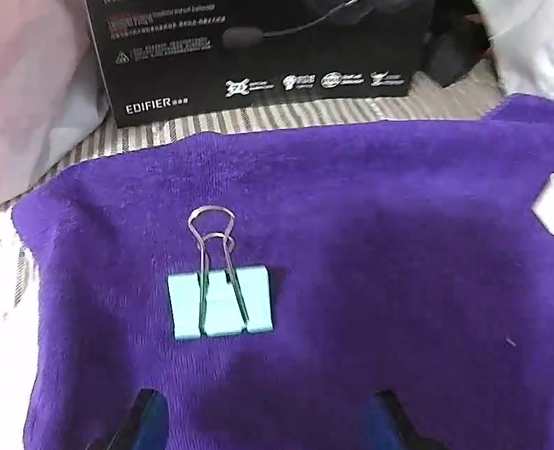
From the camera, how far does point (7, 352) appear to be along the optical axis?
0.564ft

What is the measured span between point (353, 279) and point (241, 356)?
6.4 centimetres

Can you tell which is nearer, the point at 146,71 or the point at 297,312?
the point at 297,312

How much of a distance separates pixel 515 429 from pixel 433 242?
103mm

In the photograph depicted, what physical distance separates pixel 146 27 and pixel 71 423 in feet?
0.660

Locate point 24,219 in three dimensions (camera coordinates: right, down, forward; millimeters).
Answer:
(-121, -7, 182)

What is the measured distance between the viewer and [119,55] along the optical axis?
0.736 feet

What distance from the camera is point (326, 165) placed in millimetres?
219

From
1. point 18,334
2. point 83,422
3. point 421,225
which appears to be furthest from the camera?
point 421,225

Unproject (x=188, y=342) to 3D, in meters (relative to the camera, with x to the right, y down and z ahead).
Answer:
(-0.038, 0.049, 0.175)

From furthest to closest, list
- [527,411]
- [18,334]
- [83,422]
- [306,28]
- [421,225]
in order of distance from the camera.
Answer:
[306,28] → [421,225] → [18,334] → [527,411] → [83,422]

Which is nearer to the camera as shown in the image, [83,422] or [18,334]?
[83,422]

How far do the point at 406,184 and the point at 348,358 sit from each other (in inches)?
4.21

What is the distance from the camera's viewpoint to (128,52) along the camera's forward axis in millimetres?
225

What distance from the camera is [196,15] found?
21.9 cm

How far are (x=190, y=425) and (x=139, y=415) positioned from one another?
0.068m

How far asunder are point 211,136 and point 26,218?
0.098 meters

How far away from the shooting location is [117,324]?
172mm

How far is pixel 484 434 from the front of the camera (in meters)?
0.152

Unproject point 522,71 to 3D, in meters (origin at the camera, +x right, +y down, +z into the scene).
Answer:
(0.180, -0.121, 0.269)

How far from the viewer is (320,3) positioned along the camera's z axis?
0.756 feet

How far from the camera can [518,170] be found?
0.241 meters
